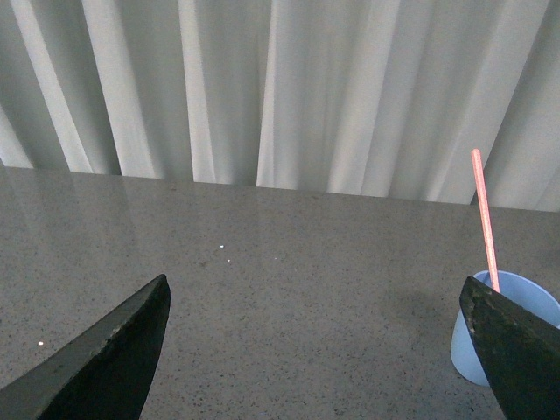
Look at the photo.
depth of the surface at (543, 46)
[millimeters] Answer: 526 millimeters
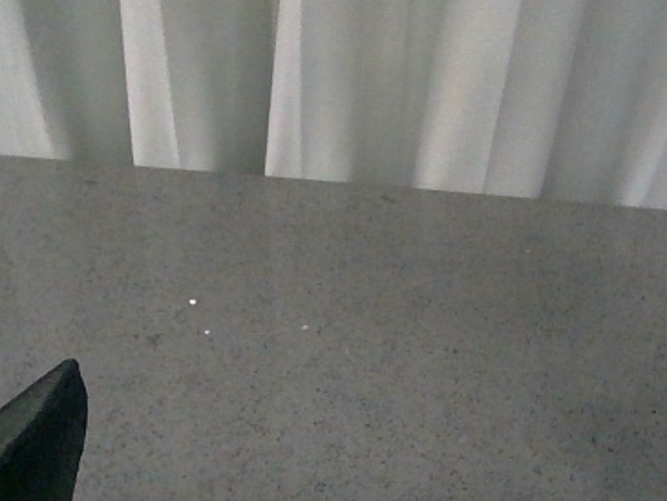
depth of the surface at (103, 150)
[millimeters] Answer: 745 millimeters
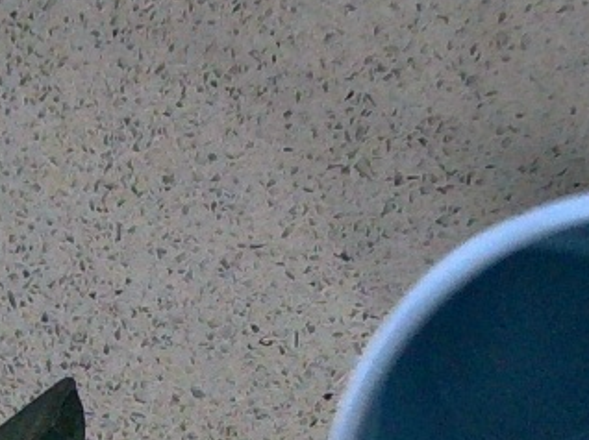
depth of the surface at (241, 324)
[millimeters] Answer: 197 millimeters
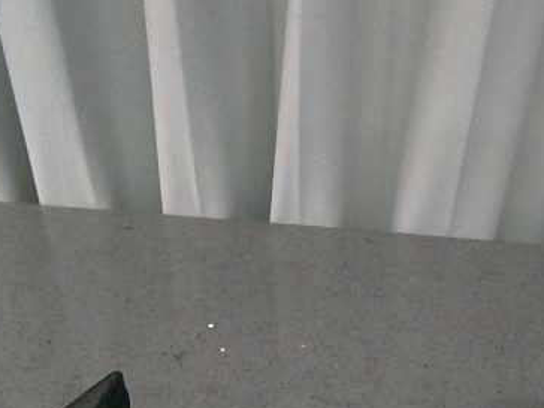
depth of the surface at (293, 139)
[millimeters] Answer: 648 millimeters
